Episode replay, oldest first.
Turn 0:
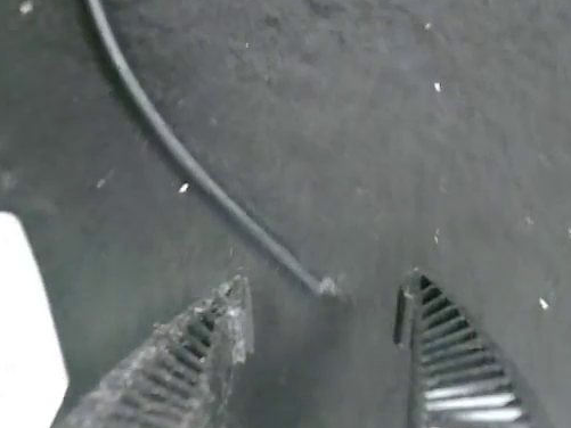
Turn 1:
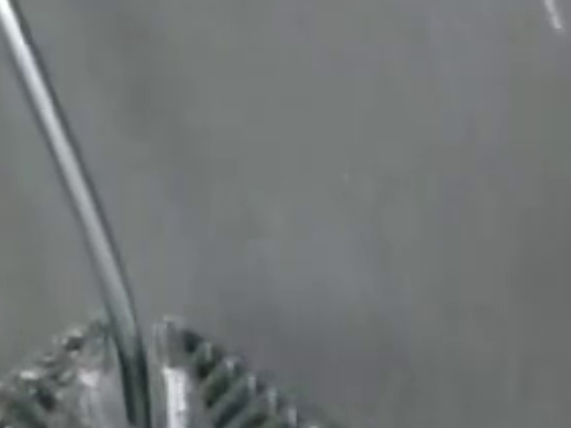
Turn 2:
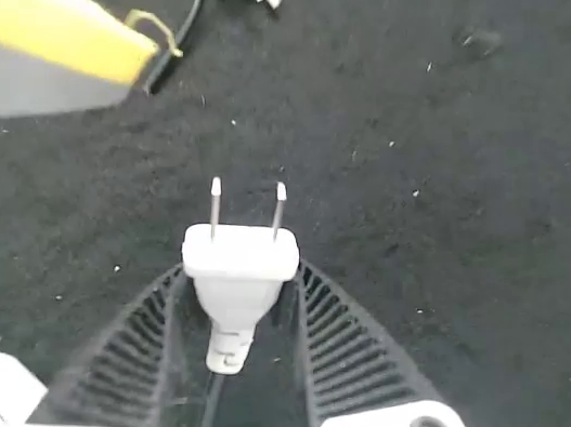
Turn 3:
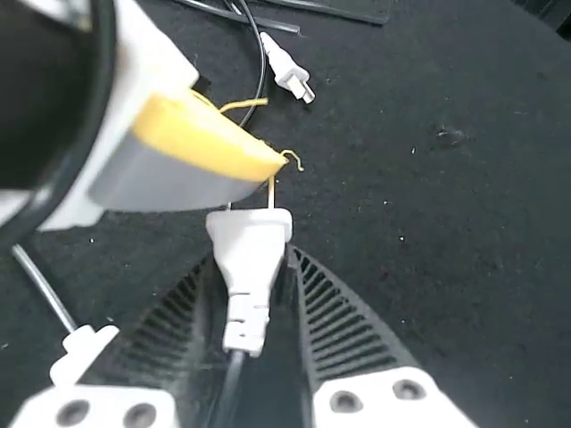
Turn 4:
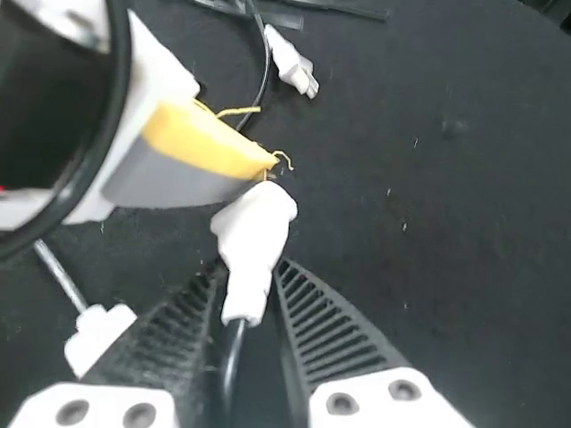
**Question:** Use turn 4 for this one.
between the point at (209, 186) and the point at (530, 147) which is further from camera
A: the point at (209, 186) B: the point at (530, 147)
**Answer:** B

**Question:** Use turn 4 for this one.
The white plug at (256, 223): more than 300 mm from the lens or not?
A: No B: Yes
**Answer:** A

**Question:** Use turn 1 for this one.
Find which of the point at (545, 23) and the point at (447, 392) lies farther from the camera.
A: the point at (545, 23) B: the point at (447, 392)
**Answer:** B

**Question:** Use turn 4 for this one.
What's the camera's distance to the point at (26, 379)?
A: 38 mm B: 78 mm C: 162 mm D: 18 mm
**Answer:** C

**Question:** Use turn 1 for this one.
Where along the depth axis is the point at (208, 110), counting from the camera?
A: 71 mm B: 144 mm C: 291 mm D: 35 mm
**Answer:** B

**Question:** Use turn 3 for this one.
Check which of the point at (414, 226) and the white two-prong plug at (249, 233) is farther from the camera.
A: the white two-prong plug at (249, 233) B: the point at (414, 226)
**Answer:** B

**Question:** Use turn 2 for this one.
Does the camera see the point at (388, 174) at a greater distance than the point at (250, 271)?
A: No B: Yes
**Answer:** B

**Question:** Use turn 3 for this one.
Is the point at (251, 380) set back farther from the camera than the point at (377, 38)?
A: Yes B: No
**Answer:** B

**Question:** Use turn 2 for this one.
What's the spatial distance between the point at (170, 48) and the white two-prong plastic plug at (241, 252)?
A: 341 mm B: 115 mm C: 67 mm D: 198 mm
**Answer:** B

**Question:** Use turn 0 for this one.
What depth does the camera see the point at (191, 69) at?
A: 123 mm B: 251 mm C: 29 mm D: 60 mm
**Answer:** A

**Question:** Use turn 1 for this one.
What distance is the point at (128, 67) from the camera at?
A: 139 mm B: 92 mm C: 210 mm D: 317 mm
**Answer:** A

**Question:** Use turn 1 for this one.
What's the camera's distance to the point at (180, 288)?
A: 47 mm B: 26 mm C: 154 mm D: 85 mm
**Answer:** C

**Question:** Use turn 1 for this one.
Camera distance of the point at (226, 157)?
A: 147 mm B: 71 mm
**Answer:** A

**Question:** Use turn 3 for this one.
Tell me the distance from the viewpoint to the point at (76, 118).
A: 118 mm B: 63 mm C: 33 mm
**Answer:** B

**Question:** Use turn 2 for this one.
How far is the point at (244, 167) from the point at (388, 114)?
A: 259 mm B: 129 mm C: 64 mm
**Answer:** C

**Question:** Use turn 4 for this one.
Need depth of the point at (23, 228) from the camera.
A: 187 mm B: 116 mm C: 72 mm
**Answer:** C

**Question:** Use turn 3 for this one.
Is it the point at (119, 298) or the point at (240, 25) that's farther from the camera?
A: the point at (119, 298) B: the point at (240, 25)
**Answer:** B

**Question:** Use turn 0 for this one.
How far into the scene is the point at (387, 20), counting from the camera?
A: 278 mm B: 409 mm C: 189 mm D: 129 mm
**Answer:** D

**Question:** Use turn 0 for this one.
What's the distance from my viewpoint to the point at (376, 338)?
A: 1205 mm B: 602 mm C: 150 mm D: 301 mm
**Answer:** C

